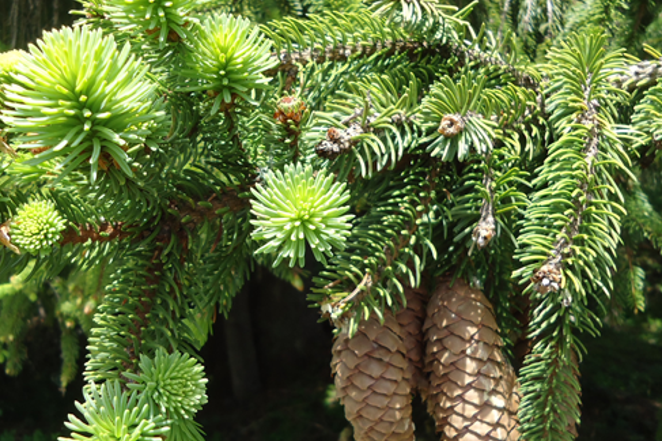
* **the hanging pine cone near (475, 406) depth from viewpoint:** 331 mm.
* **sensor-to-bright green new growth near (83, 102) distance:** 253 mm.
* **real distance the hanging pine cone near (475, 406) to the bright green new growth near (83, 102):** 223 mm.
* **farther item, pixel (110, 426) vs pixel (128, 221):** Pixel (128, 221).
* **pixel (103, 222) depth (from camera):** 337 mm.
